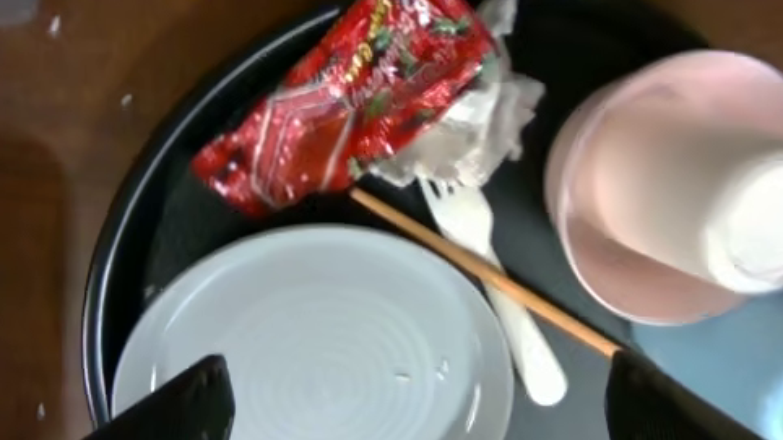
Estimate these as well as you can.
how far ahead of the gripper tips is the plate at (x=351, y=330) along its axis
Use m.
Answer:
0.14 meters
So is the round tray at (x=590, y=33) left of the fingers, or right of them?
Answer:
right
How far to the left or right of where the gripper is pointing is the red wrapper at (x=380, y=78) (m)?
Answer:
0.02 meters to the left
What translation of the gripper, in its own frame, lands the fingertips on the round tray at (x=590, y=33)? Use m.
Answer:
0.08 meters to the right, 0.03 meters up and 0.19 meters forward
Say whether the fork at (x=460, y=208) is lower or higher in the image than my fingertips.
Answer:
higher
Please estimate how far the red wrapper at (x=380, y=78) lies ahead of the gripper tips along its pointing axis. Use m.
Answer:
0.15 meters
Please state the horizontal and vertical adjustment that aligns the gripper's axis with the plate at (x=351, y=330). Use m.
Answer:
0.04 meters to the left and 0.11 meters down
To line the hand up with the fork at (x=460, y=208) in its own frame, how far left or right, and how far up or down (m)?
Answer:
0.02 meters to the right and 0.04 meters down
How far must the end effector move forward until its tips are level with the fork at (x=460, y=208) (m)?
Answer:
0.15 meters
